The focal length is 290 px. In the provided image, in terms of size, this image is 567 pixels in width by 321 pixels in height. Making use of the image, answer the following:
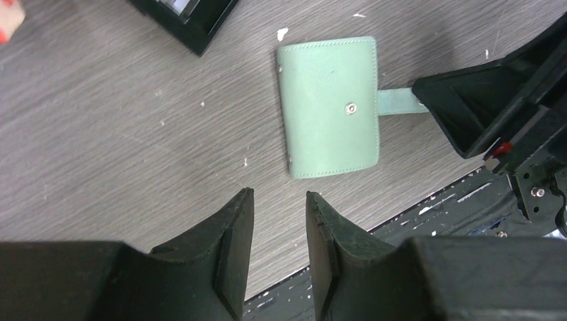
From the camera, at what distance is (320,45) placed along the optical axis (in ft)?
0.704

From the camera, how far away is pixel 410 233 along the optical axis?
11.06 inches

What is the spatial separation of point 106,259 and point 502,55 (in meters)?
0.331

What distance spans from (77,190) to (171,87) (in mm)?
111

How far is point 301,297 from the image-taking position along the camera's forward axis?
0.277 meters

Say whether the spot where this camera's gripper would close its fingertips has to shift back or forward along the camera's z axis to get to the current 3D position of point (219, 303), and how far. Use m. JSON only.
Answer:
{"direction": "back", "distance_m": 0.076}

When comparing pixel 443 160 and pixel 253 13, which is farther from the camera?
pixel 443 160

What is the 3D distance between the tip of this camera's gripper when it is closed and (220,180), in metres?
0.105

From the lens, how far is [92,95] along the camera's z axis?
213mm

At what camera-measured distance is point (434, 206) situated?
0.279 m

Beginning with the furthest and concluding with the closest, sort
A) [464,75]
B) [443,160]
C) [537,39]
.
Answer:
[443,160] > [464,75] > [537,39]

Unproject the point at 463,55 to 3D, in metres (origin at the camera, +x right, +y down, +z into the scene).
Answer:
(0.159, -0.095, 0.252)

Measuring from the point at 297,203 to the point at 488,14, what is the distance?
234 millimetres

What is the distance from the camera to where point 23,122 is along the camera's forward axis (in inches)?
8.26

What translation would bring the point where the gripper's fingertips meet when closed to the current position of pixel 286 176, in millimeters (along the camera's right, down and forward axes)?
(5, -6, 101)

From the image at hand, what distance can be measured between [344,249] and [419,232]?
0.245 m

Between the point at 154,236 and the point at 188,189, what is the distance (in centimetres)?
5.0

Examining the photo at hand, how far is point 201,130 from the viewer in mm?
231

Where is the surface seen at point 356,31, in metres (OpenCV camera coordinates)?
(0.060, -0.107, 0.234)

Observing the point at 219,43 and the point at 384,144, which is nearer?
the point at 219,43

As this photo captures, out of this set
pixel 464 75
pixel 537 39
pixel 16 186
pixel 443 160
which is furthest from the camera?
pixel 443 160

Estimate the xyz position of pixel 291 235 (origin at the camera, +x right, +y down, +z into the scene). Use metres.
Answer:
(0.008, 0.066, 0.262)

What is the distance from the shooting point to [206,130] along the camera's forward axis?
23.1 centimetres

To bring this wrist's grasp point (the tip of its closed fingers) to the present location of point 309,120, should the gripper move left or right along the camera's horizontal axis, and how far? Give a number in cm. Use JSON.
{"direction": "right", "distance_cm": 2.3}

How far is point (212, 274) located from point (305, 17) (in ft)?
0.703

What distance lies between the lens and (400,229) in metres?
0.278

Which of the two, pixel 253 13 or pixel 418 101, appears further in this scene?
pixel 418 101
